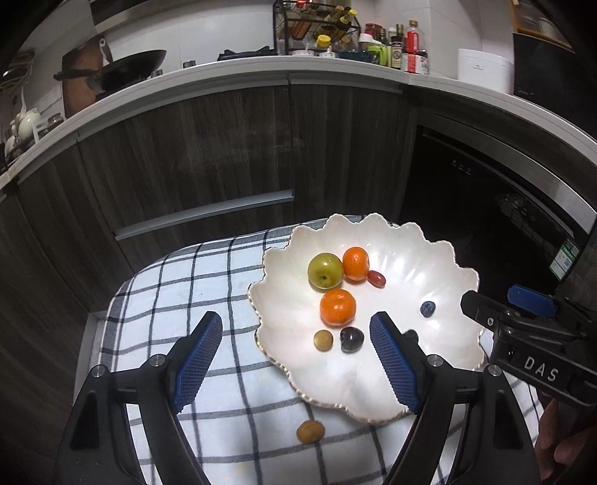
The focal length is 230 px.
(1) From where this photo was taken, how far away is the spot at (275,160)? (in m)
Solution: Somewhere near 0.582 m.
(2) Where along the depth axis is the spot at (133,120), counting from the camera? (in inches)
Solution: Estimated at 15.0 in.
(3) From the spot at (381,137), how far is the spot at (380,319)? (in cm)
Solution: My estimate is 68.1 cm.
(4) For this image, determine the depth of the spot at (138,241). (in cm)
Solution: Looks like 59.3 cm.
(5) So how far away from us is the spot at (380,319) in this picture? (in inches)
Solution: Somewhere near 4.0 in.
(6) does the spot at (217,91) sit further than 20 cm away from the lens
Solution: Yes.
